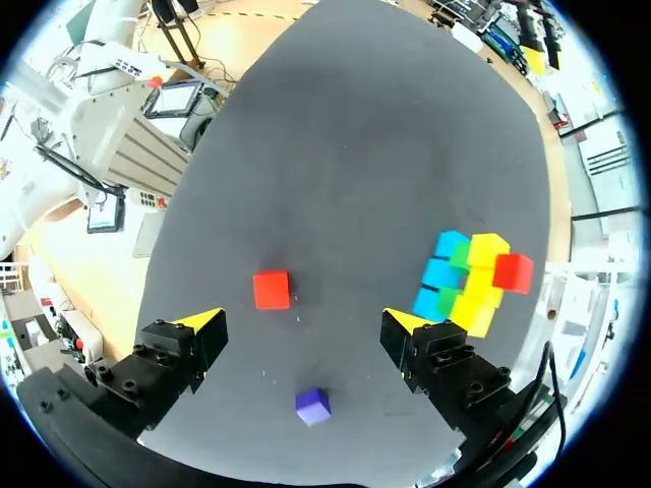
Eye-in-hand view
Would you say the small loose red cube located at x=270, y=289 or the dark grey cloth-covered table located at x=336, y=154 is farther from the camera?
A) the small loose red cube
B) the dark grey cloth-covered table
Answer: B
Exceeds 2.3 in in width: the small loose red cube located at x=270, y=289?
A) Yes
B) No
Answer: B
Find the depth of the small purple cube located at x=312, y=405.
A) 4 in
B) 7 in
Answer: B
Based on this photo, what's the distance between the dark grey cloth-covered table located at x=336, y=154 and the small purple cube located at x=312, y=405?
A) 6 in
B) 11 in
C) 3 in
D) 2 in
Answer: B
